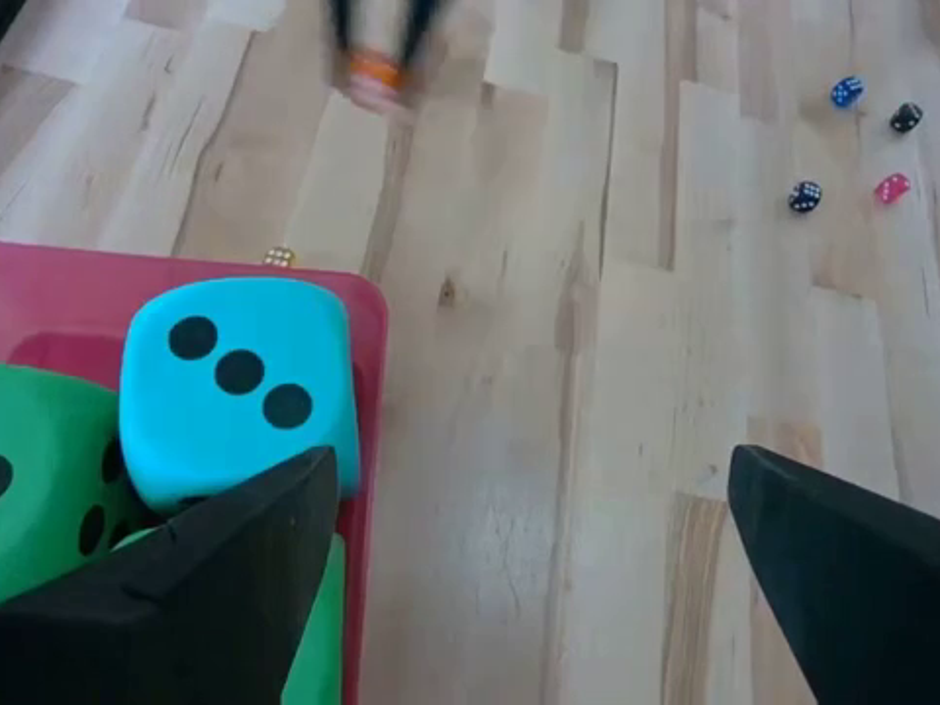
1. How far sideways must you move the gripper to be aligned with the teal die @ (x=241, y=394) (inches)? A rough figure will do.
About 4 inches left.
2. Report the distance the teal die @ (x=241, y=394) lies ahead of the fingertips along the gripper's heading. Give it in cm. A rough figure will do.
I'd say 11 centimetres.
